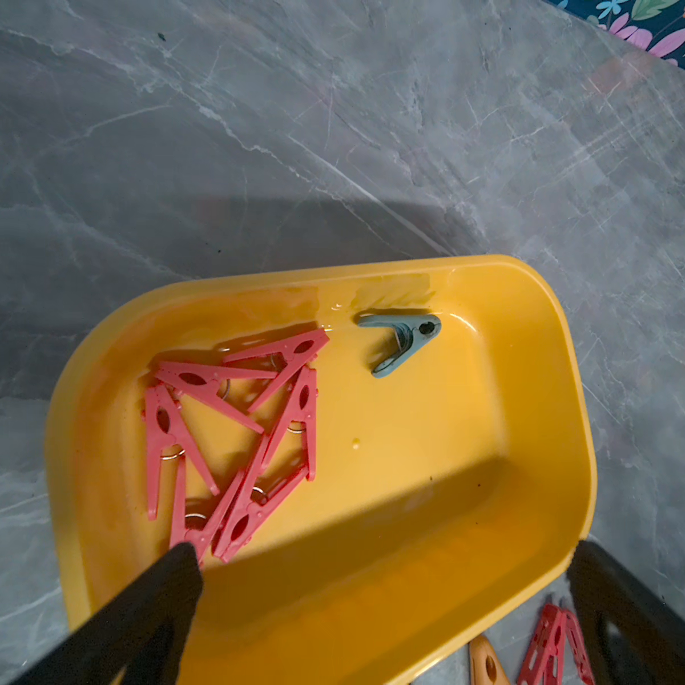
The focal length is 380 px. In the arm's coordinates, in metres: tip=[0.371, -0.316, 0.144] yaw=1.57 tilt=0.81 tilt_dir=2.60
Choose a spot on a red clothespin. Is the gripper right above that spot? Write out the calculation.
Red clothespin: at (165, 426)
Going straight down, the gripper lands at: (287, 494)
Gap right in the image ≈ -0.057 m
Gap up in the image ≈ 0.032 m
Image right, in the arm's axes = (cos(yaw), sin(yaw)) = (cos(1.57), sin(1.57)) = (0.001, 1.000)
Image up, in the arm's axes = (-sin(yaw), cos(yaw)) = (-1.000, 0.001)
Move = gap right * image right + gap up * image up = -0.057 * (0.001, 1.000) + 0.032 * (-1.000, 0.001) = (-0.032, -0.057) m
Target = tip + move = (0.371, -0.316) + (-0.032, -0.057) = (0.339, -0.373) m
Distance to move = sqrt((-0.032)^2 + (-0.057)^2) = 0.065 m
Lined up (within 0.02 m)? 0.065 >= 0.02, so no
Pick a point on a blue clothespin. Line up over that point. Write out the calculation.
Blue clothespin: at (416, 329)
Going straight down, the gripper lands at: (287, 494)
Gap right in the image ≈ 0.072 m
Gap up in the image ≈ 0.086 m
Image right, in the arm's axes = (cos(yaw), sin(yaw)) = (cos(1.57), sin(1.57)) = (0.001, 1.000)
Image up, in the arm's axes = (-sin(yaw), cos(yaw)) = (-1.000, 0.001)
Move = gap right * image right + gap up * image up = 0.072 * (0.001, 1.000) + 0.086 * (-1.000, 0.001) = (-0.086, 0.072) m
Target = tip + move = (0.371, -0.316) + (-0.086, 0.072) = (0.285, -0.244) m
Distance to move = sqrt((-0.086)^2 + 0.072^2) = 0.112 m
Lined up already (within 0.02 m)? 0.112 >= 0.02, so no
